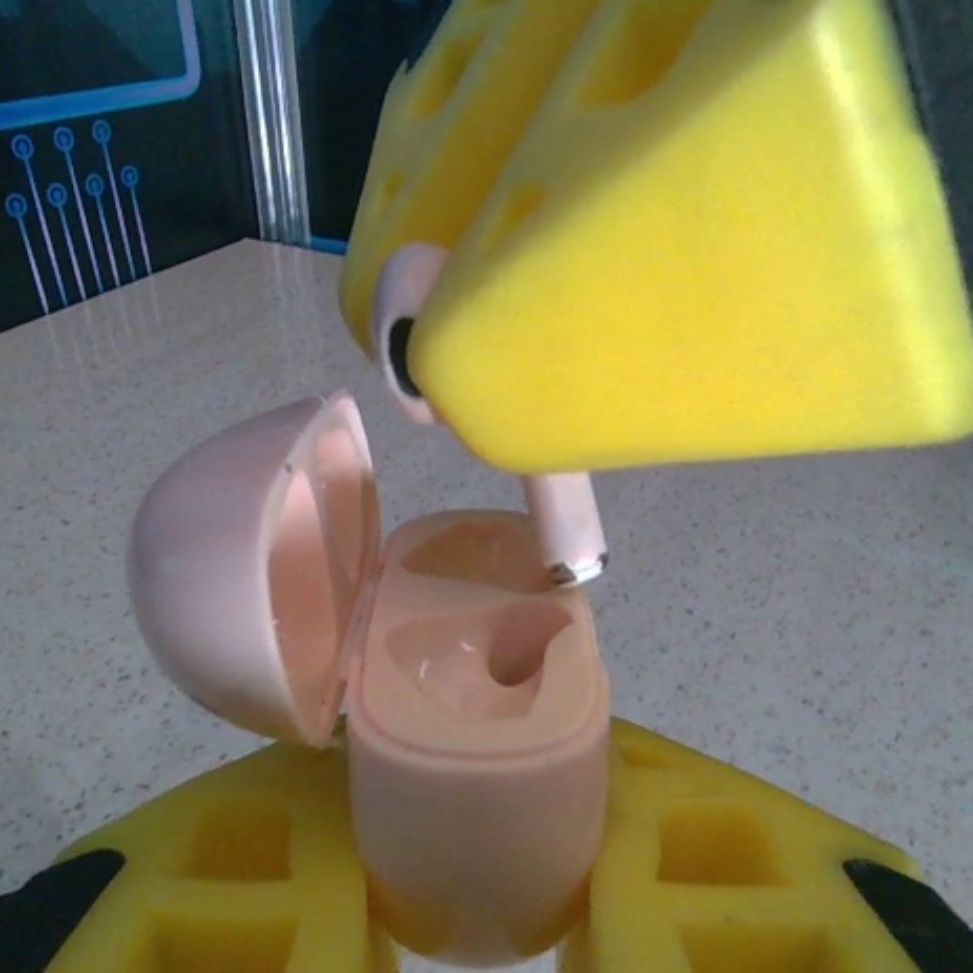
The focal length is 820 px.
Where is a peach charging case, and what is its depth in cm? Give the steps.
Pixel: (438, 627)
Edge pixels: (211, 437), (588, 876)
Size in pixels = √((588 - 211)² + (876 - 437)²) = 579 px
Physical size ≈ 4.6 cm
Distance from the camera = focal length × physical size / size in pixels = 820 × 4.6 / 579 = 6.5 cm
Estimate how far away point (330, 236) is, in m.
0.86
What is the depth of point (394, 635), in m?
0.07
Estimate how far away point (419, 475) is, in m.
0.46
